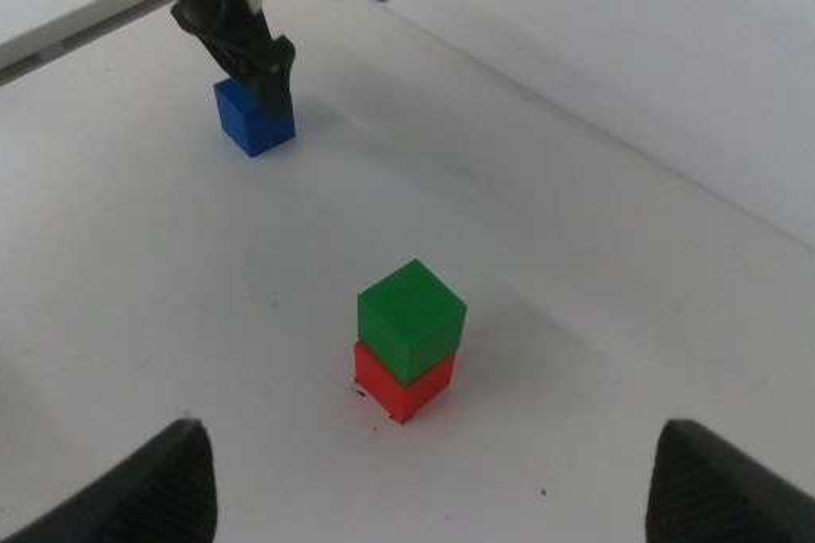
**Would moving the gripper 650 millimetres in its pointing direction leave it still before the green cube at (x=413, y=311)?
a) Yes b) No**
b

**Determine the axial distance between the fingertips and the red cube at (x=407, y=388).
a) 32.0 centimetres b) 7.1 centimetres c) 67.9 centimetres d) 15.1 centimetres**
a

